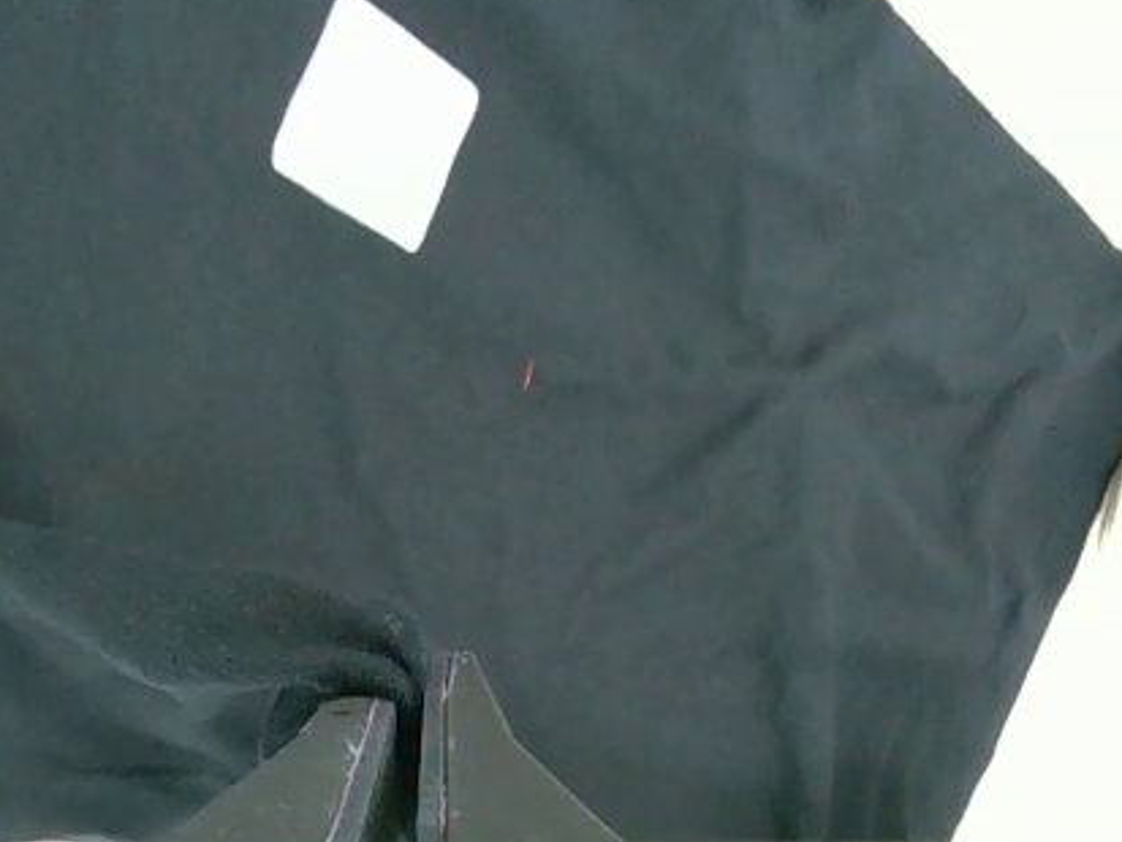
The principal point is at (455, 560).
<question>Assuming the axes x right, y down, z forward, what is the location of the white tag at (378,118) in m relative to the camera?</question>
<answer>[-0.022, -0.124, 0.285]</answer>
